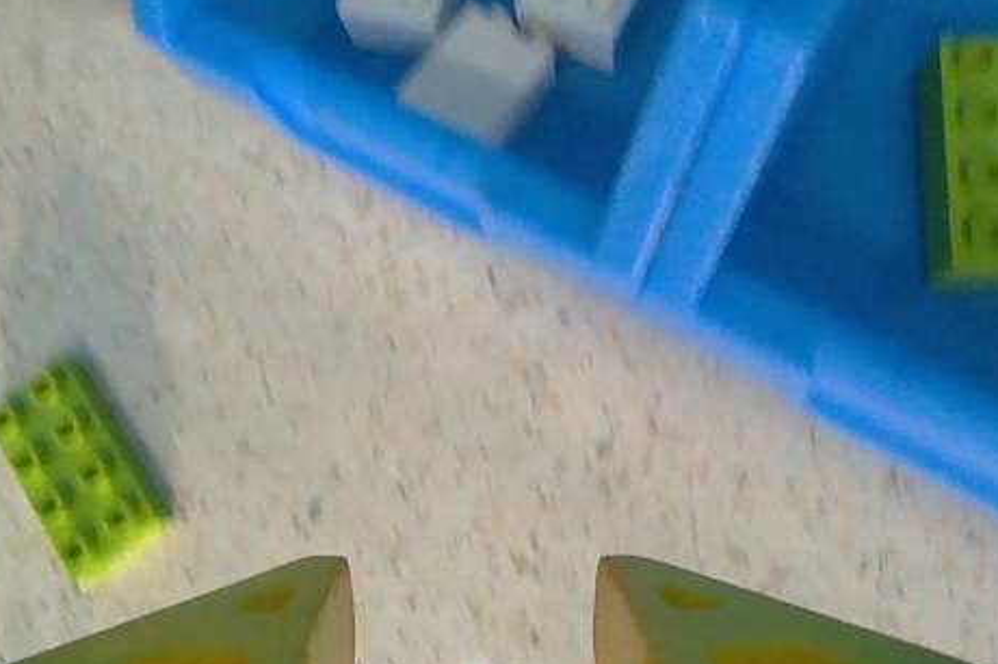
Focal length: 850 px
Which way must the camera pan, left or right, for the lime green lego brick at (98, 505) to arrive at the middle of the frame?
left
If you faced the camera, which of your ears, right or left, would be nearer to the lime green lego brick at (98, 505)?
right
